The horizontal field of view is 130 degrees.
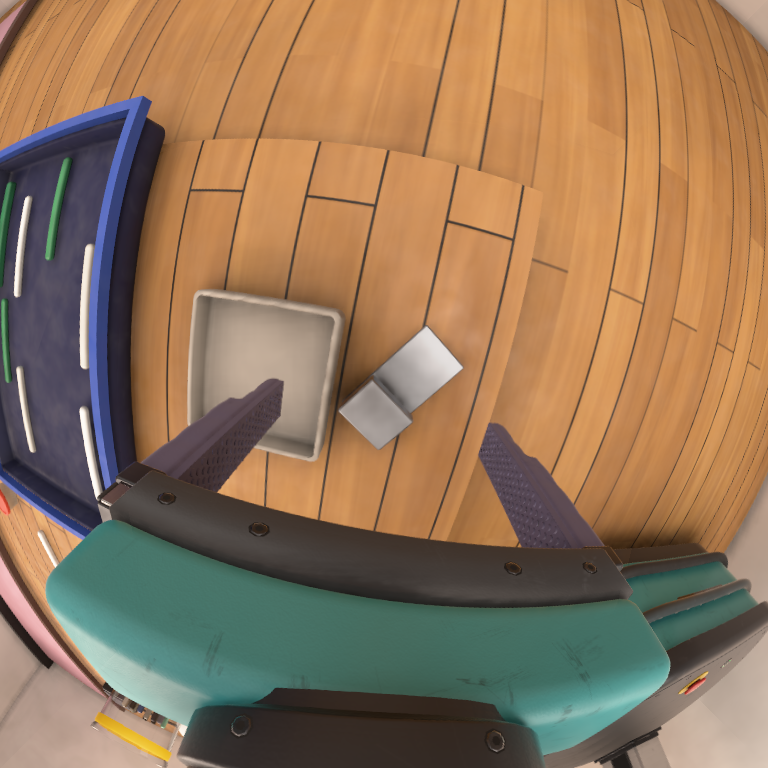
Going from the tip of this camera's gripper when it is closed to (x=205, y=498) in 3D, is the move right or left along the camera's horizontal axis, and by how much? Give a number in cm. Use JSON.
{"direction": "left", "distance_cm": 4.2}

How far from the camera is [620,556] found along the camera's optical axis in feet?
1.19

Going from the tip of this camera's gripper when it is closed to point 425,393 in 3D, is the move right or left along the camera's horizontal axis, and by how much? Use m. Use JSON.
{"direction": "right", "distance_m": 0.036}

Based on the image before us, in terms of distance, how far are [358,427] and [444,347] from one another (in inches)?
3.86

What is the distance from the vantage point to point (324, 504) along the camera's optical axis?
330 mm

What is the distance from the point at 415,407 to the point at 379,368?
4.7 cm

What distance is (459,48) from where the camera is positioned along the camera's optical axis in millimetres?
247

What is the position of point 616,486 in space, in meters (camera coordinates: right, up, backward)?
(0.331, -0.146, -0.389)

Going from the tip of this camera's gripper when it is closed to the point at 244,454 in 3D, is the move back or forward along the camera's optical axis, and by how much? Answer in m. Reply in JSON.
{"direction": "back", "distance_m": 0.057}

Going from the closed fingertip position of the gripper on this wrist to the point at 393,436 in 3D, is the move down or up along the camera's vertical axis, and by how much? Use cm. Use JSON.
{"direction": "down", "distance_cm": 2.1}

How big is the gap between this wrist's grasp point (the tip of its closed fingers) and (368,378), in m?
0.09

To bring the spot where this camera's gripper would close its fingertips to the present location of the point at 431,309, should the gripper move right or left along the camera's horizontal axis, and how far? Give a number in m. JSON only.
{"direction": "right", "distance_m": 0.039}

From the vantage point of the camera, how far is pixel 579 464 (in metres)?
0.38

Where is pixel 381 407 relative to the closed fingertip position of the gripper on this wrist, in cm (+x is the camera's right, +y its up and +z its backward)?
(-0.2, 0.3, -6.5)

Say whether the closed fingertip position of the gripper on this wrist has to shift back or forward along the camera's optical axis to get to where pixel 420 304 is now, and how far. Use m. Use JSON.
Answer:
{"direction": "forward", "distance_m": 0.068}

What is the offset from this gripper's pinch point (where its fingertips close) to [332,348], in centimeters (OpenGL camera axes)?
(-3.9, 4.9, -4.9)

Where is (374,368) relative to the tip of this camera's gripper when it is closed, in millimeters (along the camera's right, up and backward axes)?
(-8, 35, -83)

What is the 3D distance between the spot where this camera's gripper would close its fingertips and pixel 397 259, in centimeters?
13.8

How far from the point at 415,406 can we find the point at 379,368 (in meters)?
0.05

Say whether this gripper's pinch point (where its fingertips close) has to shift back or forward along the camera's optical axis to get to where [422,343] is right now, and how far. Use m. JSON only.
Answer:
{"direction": "forward", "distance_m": 0.074}
